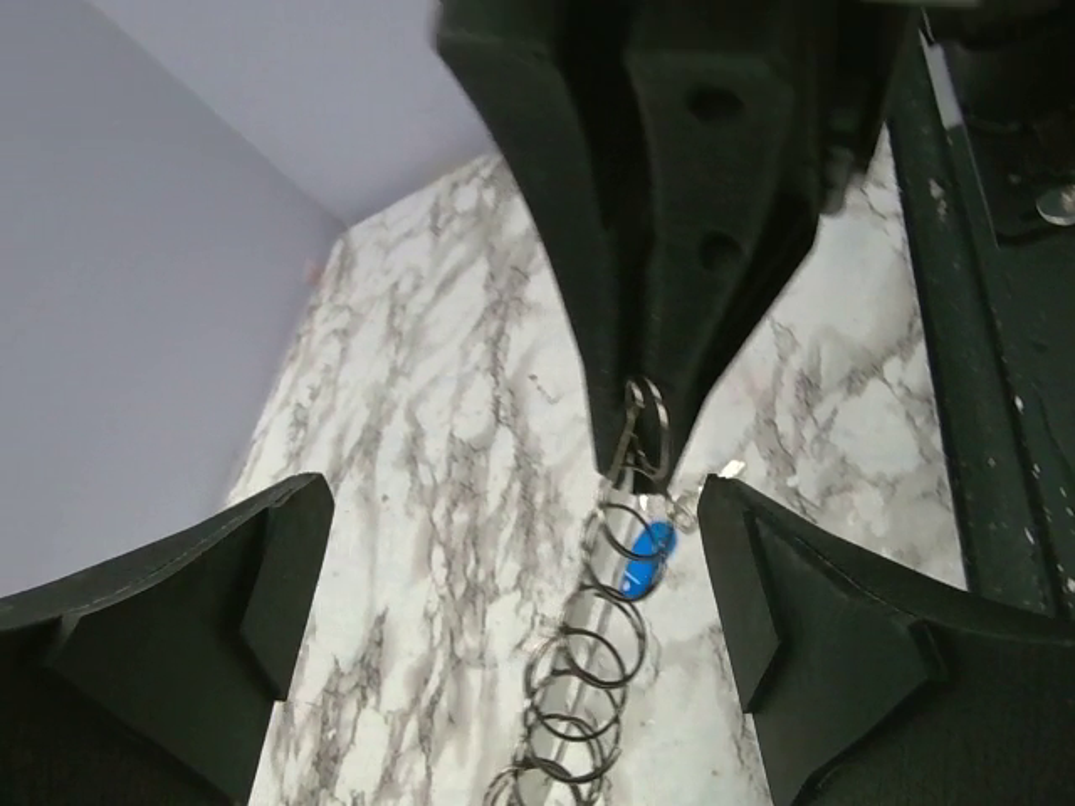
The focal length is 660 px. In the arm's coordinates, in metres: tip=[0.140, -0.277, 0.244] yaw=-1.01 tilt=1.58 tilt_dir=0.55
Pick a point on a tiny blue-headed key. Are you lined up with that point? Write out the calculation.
Tiny blue-headed key: at (655, 541)
Where the gripper would land if lowered vertically: (826, 722)
Gap right in the picture: about -0.064 m
Gap up in the picture: about 0.106 m
Picture right, in the arm's axes = (cos(yaw), sin(yaw)) = (cos(-1.01), sin(-1.01)) = (0.532, -0.847)
Picture up, in the arm's axes = (-sin(yaw), cos(yaw)) = (0.847, 0.532)
Move = gap right * picture right + gap up * picture up = -0.064 * (0.532, -0.847) + 0.106 * (0.847, 0.532) = (0.056, 0.111) m
Goal = tip + move = (0.140, -0.277) + (0.056, 0.111) = (0.196, -0.166) m
Length of the move = sqrt(0.056^2 + 0.111^2) = 0.124 m
Lined up (within 0.02 m)? 0.124 >= 0.02, so no
